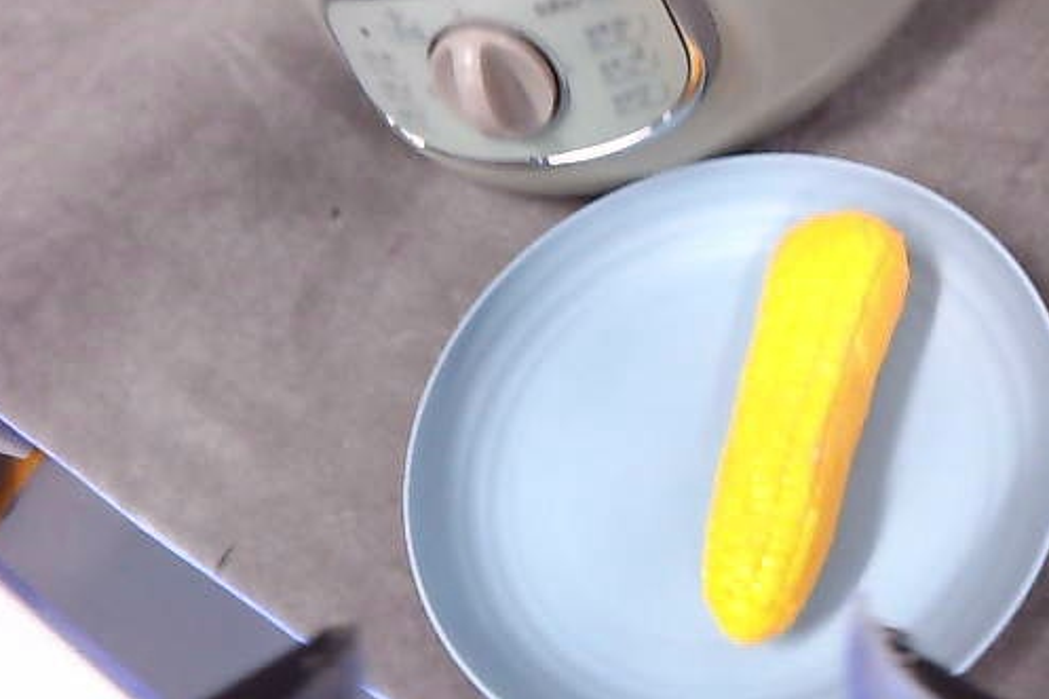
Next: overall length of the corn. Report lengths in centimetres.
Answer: 12.9
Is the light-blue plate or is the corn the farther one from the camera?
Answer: light-blue plate
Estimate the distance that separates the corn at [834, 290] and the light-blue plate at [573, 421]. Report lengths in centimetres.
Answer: 10.1
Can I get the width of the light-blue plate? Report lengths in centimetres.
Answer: 19.5
